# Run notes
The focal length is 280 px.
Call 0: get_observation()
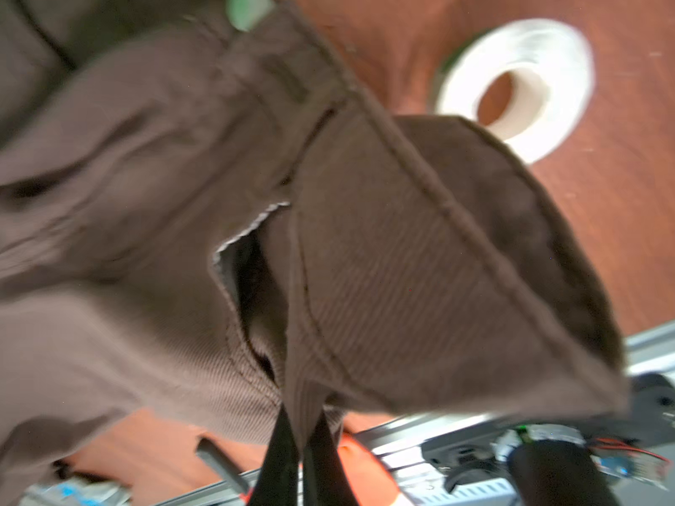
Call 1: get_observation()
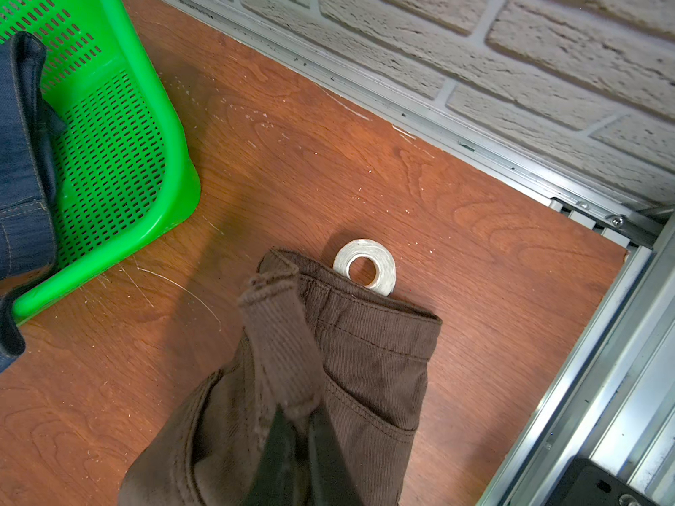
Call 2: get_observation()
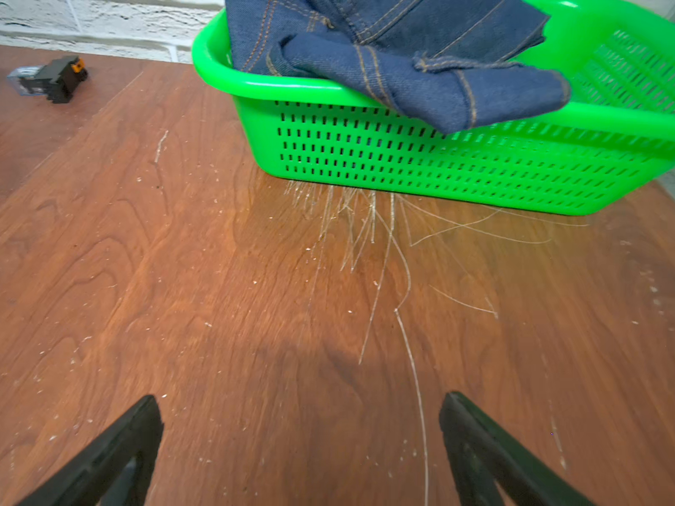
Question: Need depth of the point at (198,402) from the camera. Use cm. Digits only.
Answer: 14.6

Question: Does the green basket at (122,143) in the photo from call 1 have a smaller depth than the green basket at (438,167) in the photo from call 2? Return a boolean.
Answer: False

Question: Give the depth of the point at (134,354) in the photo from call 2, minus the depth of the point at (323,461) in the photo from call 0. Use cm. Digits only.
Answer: 8.9

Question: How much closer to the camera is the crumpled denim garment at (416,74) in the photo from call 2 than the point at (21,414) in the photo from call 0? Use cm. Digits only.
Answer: 13.7

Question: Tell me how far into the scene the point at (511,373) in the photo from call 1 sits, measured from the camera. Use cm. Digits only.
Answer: 26.8

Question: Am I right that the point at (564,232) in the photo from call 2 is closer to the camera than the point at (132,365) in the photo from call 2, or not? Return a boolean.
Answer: False

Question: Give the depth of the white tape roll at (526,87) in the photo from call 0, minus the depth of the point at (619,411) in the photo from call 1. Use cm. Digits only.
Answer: -12.9

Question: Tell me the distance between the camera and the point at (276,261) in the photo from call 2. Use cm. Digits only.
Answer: 20.2

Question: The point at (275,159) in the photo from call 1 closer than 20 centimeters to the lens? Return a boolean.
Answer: False

